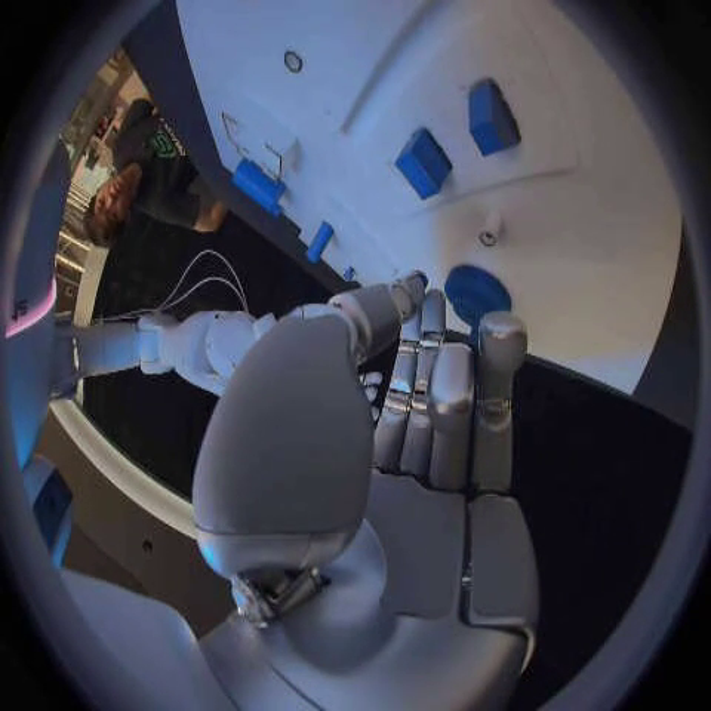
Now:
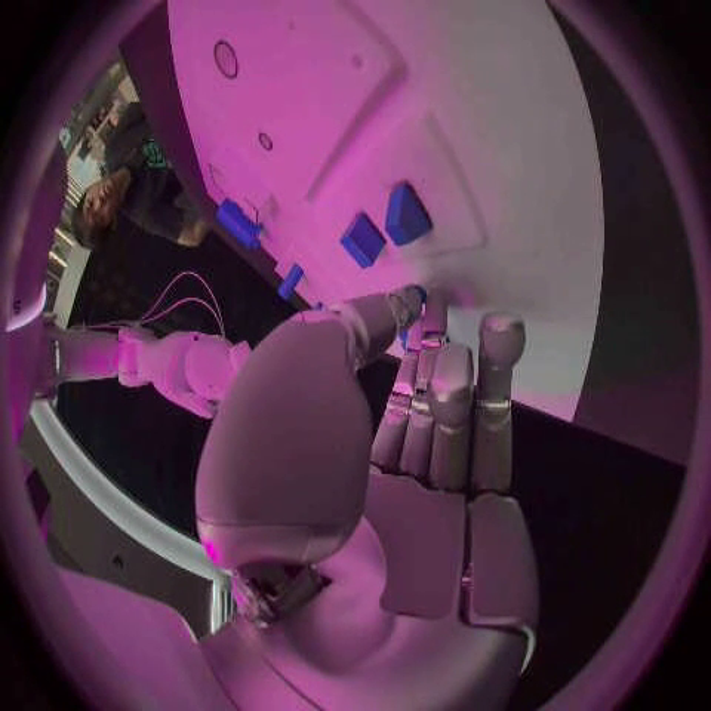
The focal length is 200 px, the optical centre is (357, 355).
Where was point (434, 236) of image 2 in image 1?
[518, 152]
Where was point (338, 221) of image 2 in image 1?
[385, 150]
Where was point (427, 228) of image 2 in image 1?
[514, 140]
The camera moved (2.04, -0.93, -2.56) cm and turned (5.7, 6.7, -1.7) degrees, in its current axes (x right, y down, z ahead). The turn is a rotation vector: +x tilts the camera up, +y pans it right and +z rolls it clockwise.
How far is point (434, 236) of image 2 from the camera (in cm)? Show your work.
Same point in image 1: (518, 152)
Lens distortion: too large to triangulate
Depth ≈ 8.6 cm
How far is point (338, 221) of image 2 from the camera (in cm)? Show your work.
Same point in image 1: (385, 150)
Lens distortion: too large to triangulate
Depth ≈ 12.6 cm
